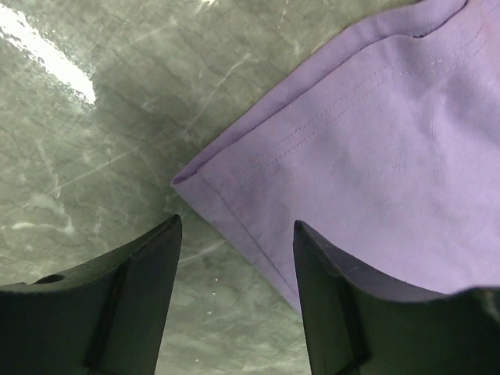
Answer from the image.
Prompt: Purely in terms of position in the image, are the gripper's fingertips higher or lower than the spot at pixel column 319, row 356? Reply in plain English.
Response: In the image, the gripper's fingertips appear higher than the spot at pixel column 319, row 356.

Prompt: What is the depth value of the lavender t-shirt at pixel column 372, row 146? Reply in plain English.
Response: Around 16.0cm.

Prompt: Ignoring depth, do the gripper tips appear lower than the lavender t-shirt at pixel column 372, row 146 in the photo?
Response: Yes.

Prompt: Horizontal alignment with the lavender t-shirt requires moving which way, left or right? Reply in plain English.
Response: Right, no doubt.

